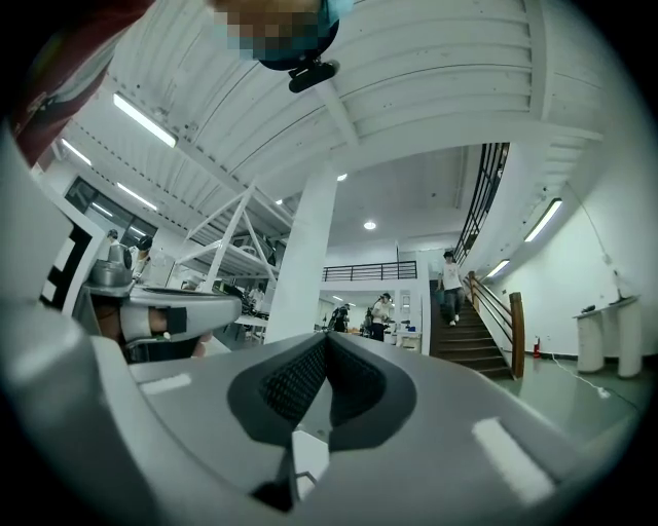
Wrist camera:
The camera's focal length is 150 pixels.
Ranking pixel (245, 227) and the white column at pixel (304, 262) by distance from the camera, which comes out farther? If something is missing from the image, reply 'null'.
Pixel (245, 227)

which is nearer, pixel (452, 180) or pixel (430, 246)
Pixel (452, 180)

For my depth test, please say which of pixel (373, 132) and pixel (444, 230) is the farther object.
Pixel (444, 230)

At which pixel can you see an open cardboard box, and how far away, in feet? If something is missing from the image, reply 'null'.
null

